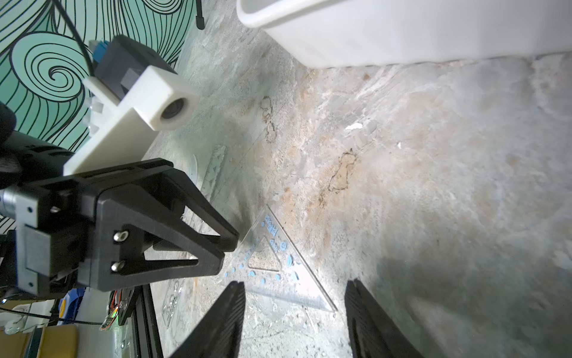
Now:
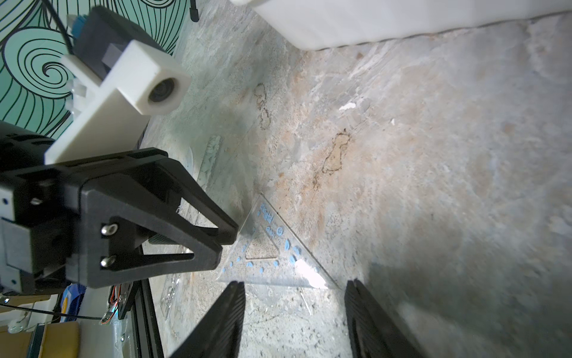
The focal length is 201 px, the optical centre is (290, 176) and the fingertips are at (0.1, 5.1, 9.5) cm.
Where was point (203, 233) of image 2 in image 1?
[207, 240]
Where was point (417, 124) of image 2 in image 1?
[423, 150]
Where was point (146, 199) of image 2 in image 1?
[156, 208]
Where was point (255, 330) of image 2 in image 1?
[259, 344]
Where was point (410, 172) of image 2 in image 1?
[416, 197]
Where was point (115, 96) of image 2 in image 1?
[131, 114]
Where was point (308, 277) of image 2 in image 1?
[313, 295]
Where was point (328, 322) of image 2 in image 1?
[334, 341]
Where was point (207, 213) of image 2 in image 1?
[210, 222]
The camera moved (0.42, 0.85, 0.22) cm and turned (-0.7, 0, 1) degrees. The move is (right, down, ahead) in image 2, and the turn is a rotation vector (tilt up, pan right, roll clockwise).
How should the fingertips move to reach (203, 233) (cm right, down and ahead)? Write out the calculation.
In image 1: (207, 240)
Lens distortion: small, but non-square pixels can throw off triangulation
Depth ≈ 13.4 cm
Right of the camera ≈ -5.8 cm
Down from the camera ≈ 3.5 cm
Offset = (right, down, depth) - fingertips = (-5.8, 3.5, 13.4) - (0.1, 5.1, 9.5) = (-5.9, -1.6, 3.9) cm
If I closed now, would that point be between the fingertips? no
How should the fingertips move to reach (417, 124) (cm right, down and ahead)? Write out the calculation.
In image 1: (423, 150)
Lens distortion: small, but non-square pixels can throw off triangulation
Depth ≈ 9.3 cm
Right of the camera ≈ 5.9 cm
Down from the camera ≈ -2.2 cm
Offset = (right, down, depth) - fingertips = (5.9, -2.2, 9.3) - (0.1, 5.1, 9.5) = (5.8, -7.3, -0.2) cm
If I closed now, would that point be between the fingertips? no
